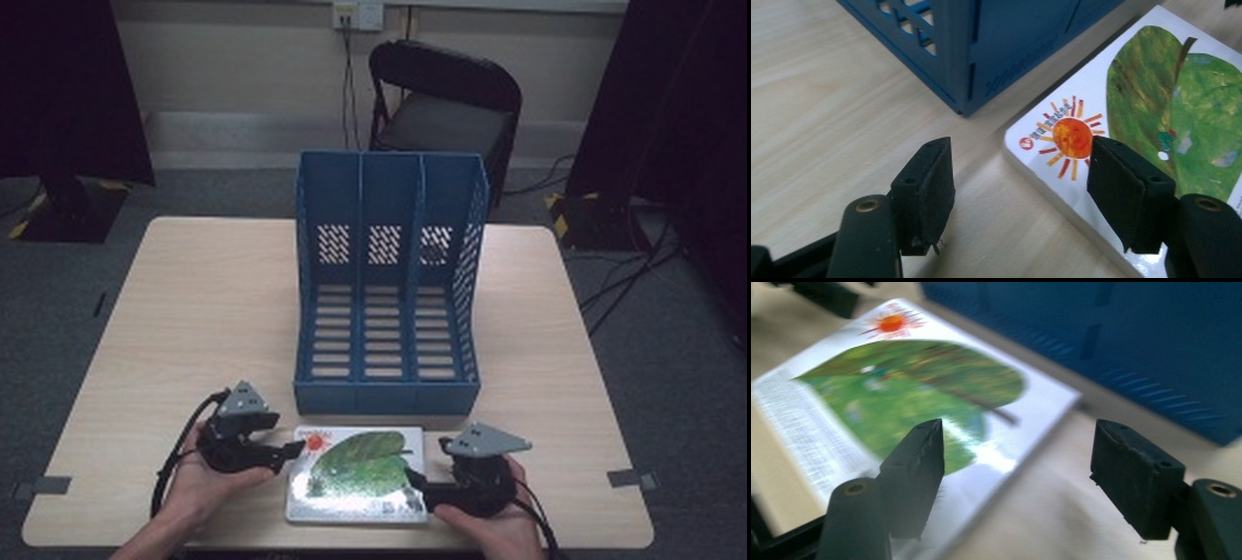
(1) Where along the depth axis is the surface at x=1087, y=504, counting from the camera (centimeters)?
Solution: 12.2
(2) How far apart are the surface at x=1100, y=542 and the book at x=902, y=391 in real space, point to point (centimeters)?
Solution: 13.5
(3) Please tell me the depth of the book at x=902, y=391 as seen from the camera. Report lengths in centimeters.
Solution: 15.7
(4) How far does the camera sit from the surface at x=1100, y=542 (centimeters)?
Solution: 11.3
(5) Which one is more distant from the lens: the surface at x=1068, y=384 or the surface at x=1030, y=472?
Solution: surface at x=1068, y=384
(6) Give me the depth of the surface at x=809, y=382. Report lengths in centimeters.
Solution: 17.8
